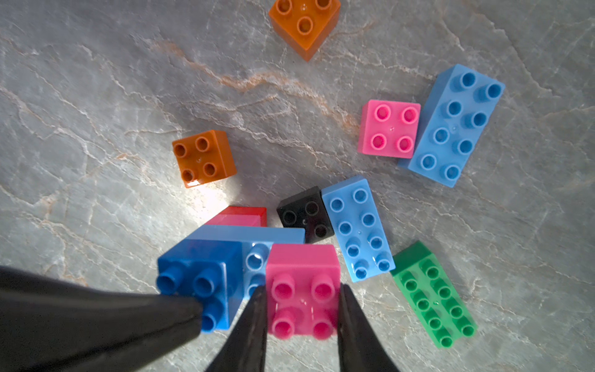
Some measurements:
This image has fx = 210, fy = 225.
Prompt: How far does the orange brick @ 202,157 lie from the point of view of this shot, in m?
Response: 0.141

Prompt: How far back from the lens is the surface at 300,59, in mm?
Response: 145

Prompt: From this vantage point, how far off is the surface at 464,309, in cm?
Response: 14.5

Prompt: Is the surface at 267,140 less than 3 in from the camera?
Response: no

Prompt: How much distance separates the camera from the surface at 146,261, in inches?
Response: 7.1

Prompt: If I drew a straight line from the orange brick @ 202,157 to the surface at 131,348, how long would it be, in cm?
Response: 10.2

